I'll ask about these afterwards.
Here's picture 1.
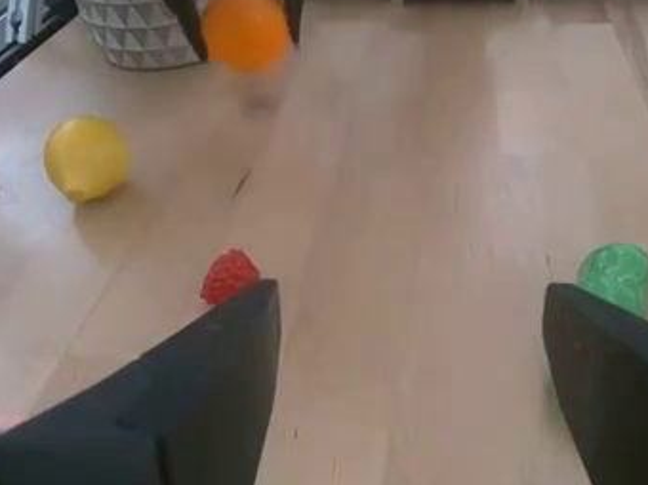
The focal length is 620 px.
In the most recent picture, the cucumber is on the right.
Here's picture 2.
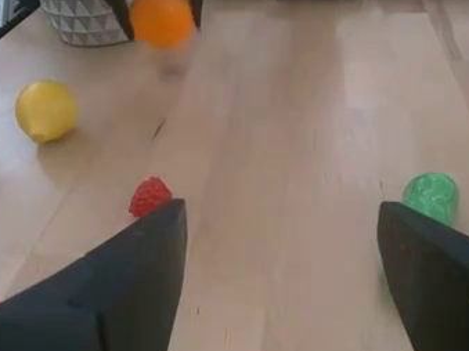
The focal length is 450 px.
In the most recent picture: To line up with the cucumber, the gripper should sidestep right.
